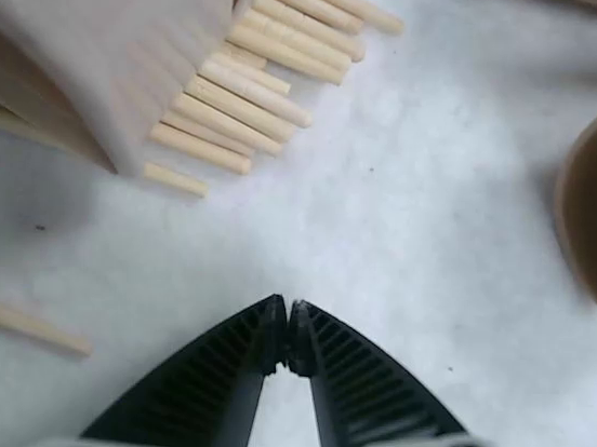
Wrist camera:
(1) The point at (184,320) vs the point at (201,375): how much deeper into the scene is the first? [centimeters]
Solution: ~5.3 centimeters
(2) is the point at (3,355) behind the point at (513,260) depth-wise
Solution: No
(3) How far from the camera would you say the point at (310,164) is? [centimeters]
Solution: ~16.3 centimeters
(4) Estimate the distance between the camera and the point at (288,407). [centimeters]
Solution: ~15.3 centimeters
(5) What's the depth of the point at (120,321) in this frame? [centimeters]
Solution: ~14.7 centimeters
